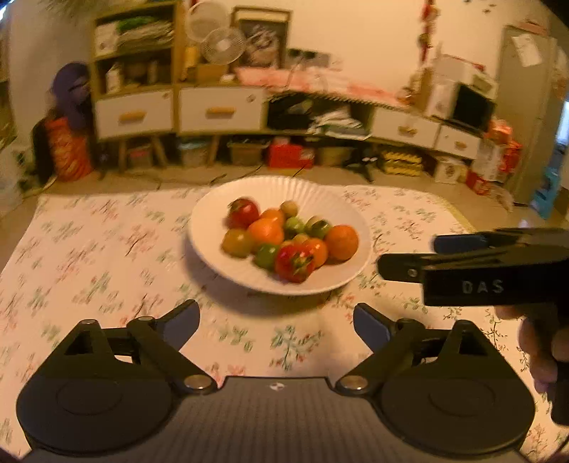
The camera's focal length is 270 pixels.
1. If depth is the z coordinate along the optical axis, pointing away from the lens, is the depth of the red tomato at (295,264) lower than that of the fan at (224,45)?
A. yes B. no
A
2. Which of the fan at (224,45) or the red tomato at (295,264) could the wrist camera touch with a shorter straight move?
A. the fan B. the red tomato
B
3. Could a hand that only just wraps around the red tomato at (295,264) manage to wrap around the fan at (224,45)?
A. no B. yes
A
